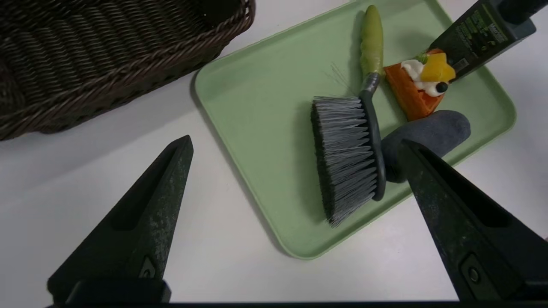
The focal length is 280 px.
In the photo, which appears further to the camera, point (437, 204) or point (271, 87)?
point (271, 87)

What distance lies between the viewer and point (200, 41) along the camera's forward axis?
0.27m

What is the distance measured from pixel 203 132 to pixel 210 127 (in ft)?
0.04

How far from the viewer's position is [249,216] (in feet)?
1.06

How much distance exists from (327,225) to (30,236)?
0.33 metres

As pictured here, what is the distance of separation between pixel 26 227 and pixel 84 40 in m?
0.23

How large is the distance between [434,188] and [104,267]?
10.2 centimetres

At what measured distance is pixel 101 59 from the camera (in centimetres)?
33.6

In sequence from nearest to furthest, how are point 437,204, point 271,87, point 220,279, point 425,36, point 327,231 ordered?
point 437,204 → point 220,279 → point 327,231 → point 271,87 → point 425,36

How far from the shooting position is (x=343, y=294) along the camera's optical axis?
315mm

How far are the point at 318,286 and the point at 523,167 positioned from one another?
32.8 cm

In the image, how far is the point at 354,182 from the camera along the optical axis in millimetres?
293

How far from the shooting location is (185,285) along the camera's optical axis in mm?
301

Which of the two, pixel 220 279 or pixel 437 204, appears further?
pixel 220 279

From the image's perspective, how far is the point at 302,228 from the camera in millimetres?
325

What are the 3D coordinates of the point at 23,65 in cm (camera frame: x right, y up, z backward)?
(-29.4, 10.7, -32.1)

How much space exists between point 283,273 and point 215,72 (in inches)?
10.25

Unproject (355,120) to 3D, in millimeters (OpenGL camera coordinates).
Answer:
(94, 41, -318)

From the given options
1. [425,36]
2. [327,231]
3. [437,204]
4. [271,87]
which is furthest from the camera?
[425,36]

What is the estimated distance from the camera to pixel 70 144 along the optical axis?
0.32 meters

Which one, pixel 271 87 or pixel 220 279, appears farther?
pixel 271 87

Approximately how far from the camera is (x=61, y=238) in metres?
0.30

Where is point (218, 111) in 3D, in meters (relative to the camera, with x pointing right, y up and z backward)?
(-0.070, 0.056, -0.347)
